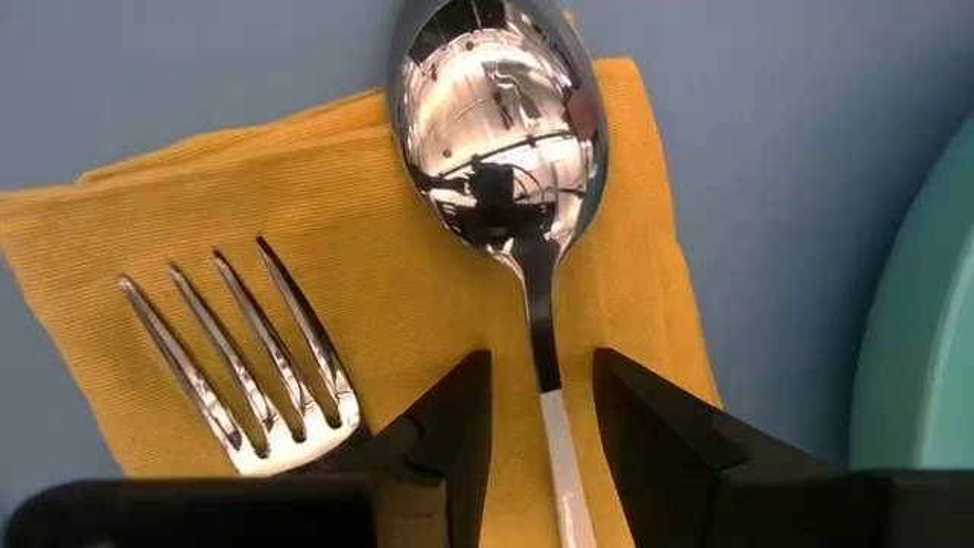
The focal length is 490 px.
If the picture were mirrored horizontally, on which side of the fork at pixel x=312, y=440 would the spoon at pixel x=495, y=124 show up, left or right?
left

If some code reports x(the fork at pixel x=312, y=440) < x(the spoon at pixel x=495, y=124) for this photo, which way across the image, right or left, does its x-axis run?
right

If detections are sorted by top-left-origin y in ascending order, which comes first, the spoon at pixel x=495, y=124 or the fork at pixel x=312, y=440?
the spoon

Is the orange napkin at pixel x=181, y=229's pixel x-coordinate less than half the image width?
yes

